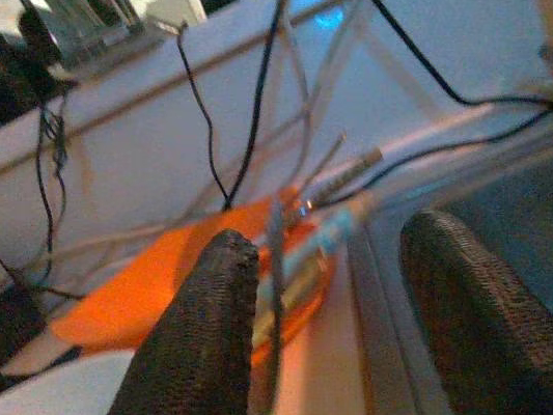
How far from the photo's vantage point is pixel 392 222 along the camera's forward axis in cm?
36.3

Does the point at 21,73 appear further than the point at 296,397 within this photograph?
Yes

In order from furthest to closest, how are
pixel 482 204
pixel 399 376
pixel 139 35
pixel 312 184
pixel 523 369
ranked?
pixel 312 184 → pixel 139 35 → pixel 482 204 → pixel 399 376 → pixel 523 369

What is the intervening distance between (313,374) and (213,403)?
6.89 inches

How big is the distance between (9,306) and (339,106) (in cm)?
44.9

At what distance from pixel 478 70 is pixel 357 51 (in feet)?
0.405

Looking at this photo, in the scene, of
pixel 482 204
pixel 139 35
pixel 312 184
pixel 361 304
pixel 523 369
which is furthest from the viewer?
pixel 312 184

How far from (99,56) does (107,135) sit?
9.6 cm

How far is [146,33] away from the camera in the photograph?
1.349 feet

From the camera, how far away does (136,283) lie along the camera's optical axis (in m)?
0.372

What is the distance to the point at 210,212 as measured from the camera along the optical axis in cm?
48.0

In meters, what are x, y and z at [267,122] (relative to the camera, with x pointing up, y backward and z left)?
(0.091, -0.457, 0.010)

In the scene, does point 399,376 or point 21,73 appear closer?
point 399,376

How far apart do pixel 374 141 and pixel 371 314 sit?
24.9 cm

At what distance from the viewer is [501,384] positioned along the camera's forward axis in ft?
0.196

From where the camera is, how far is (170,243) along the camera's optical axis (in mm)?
400

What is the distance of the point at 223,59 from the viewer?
437 millimetres

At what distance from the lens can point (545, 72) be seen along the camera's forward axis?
1.313ft

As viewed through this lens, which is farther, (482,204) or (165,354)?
(482,204)

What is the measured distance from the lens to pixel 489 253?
0.076 metres

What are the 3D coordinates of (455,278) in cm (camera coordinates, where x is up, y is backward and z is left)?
(-1.3, -7.3, -3.2)

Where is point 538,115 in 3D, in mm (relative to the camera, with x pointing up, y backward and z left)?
(91, -403, -259)

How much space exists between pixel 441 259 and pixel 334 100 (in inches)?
15.29
